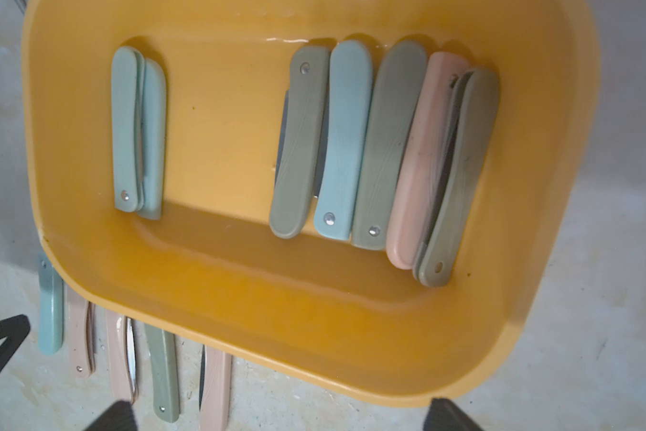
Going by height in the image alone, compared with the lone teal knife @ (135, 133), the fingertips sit lower.
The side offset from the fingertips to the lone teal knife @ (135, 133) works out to 4 inches to the left.
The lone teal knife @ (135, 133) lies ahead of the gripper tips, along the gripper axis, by 6 inches.
